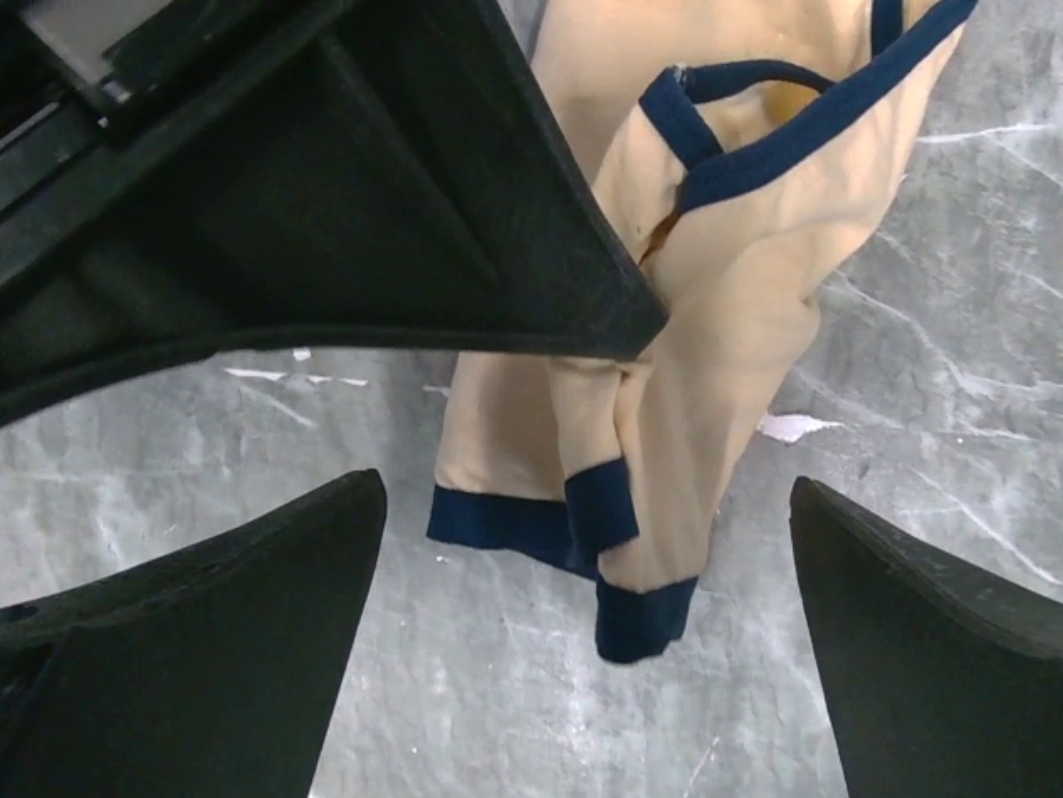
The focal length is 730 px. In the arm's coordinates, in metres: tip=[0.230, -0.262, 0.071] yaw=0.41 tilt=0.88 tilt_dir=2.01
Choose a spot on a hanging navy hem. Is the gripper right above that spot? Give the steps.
Hanging navy hem: pixel (635, 614)
Where the gripper would land: (584, 492)
Error right in the picture ≈ 0.010 m
Error up in the picture ≈ -0.024 m
Picture right, in the arm's axes = (cos(yaw), sin(yaw)) = (cos(0.41), sin(0.41)) = (0.917, 0.399)
Picture up, in the arm's axes = (-sin(yaw), cos(yaw)) = (-0.399, 0.917)
Move = error right × picture right + error up × picture up = 0.010 × (0.917, 0.399) + (-0.024) × (-0.399, 0.917) = (0.019, -0.018) m
New position = tip + move = (0.230, -0.262) + (0.019, -0.018) = (0.249, -0.280) m
Distance to move = √(0.019² + (-0.018)²) = 0.026 m
Lined up (within 0.02 m)? 0.026 ≥ 0.02, so no
